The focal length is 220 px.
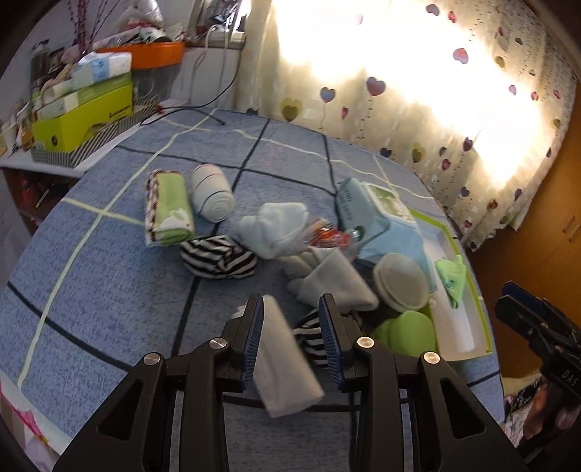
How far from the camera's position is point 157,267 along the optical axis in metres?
0.201

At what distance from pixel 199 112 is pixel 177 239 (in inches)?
18.11

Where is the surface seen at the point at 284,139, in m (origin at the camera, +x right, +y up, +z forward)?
(-0.011, 0.246, 0.486)

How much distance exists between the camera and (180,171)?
30.8cm

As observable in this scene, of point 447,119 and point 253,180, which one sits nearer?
point 253,180

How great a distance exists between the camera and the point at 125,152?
0.304 m

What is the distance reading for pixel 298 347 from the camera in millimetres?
170

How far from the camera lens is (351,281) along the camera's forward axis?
0.198m

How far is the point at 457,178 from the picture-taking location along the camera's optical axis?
738mm

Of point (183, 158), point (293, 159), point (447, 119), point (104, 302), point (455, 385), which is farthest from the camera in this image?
point (447, 119)

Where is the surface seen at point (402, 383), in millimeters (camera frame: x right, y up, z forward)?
(41, -50, 61)

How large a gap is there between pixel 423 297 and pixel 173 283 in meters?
0.256

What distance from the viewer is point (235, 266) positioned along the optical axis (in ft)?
0.677

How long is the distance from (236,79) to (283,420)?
2.387 feet

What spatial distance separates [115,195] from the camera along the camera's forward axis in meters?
0.241

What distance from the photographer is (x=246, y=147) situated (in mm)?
408

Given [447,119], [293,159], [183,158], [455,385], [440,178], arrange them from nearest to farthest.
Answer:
[455,385] < [183,158] < [293,159] < [447,119] < [440,178]

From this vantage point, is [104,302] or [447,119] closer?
[104,302]

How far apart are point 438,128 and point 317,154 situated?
1.625ft

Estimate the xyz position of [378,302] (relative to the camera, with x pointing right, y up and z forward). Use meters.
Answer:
(0.088, -0.058, 0.203)

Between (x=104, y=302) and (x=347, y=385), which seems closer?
(x=347, y=385)

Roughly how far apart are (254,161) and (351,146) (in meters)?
0.351

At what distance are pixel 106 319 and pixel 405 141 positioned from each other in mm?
871
